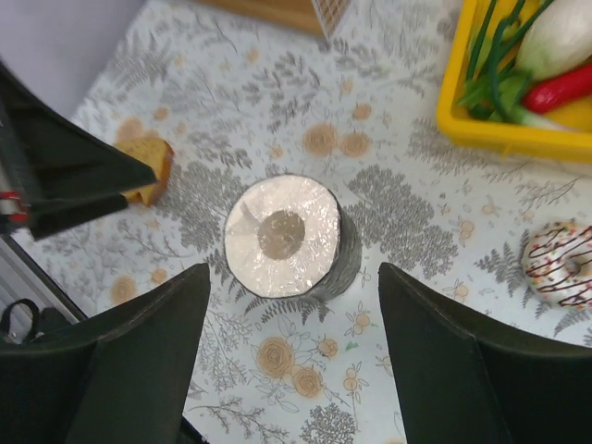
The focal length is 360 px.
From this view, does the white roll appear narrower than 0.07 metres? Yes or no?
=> no
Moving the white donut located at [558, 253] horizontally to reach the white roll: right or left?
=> left
